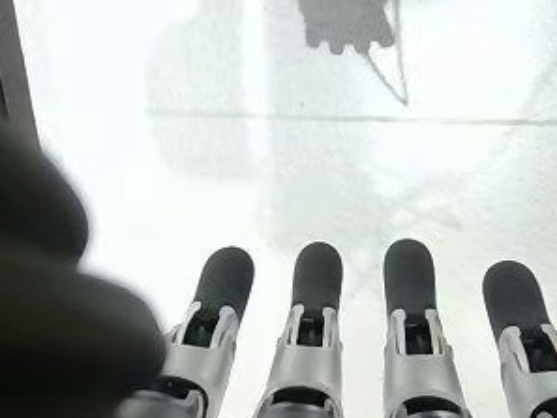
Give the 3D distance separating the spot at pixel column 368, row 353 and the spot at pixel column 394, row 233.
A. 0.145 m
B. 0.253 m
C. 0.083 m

A.

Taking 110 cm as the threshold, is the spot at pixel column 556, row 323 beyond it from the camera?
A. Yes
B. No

B.

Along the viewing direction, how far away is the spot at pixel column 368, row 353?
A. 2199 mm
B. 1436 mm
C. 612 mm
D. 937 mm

C.

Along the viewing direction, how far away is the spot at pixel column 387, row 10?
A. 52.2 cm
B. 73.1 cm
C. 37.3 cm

A.

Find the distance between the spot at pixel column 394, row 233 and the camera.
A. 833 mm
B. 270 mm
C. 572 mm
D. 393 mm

C.

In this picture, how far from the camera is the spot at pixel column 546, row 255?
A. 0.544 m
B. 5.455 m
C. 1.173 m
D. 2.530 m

A.

